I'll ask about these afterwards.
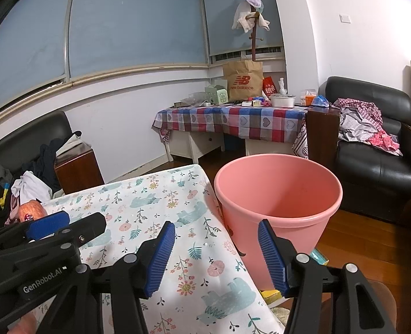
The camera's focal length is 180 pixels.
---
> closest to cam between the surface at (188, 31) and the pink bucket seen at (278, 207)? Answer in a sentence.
Between the surface at (188, 31) and the pink bucket seen at (278, 207), the one closer to the camera is the pink bucket seen at (278, 207).
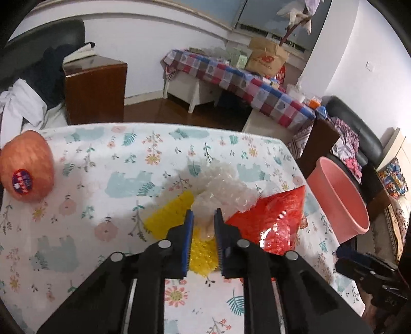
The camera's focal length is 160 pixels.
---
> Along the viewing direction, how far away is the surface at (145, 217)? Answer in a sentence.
Relative to the camera, the surface at (145, 217) sits at a depth of 0.15 m.
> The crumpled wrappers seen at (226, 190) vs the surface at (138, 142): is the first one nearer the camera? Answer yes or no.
yes
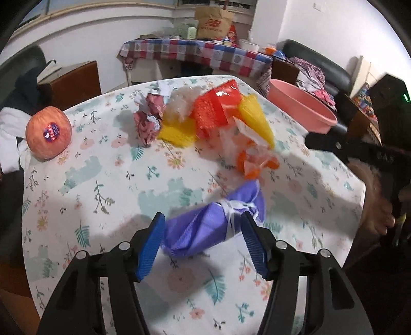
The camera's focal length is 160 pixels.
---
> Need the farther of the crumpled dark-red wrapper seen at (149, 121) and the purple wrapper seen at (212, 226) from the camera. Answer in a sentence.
Between the crumpled dark-red wrapper seen at (149, 121) and the purple wrapper seen at (212, 226), the greater distance from the camera belongs to the crumpled dark-red wrapper.
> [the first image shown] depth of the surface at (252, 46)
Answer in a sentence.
The range from the camera to the surface at (252, 46) is 1.32 m.
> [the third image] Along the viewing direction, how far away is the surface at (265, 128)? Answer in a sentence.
Measured from the camera, the surface at (265, 128) is 0.20 m away.
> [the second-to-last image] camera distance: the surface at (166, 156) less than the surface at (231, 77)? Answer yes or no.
yes
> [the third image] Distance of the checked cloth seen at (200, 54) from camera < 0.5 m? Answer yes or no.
no
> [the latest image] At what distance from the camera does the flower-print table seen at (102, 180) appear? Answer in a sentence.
The z-distance from the camera to the flower-print table seen at (102, 180) is 0.15 m.
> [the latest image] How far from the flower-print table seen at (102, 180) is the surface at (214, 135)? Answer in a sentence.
Between the surface at (214, 135) and the flower-print table seen at (102, 180), the distance is 0.15 m.
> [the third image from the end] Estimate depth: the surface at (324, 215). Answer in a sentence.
In camera coordinates, the surface at (324, 215) has a depth of 0.18 m.
